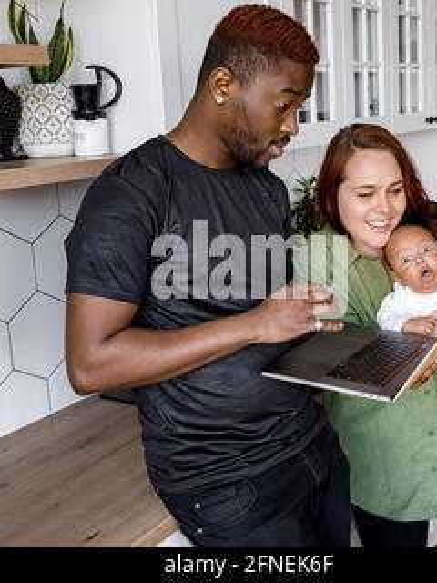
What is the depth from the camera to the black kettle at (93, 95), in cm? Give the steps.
Edge pixels: (94, 64), (94, 119)
Physical size parallel to the image plane ≈ 11.0 cm
Size in pixels = 119 - 64 = 55 px
Focal length ≈ 760 px
Depth = focal length * physical size / size in pixels = 760 * 11.0 / 55 = 152.0 cm
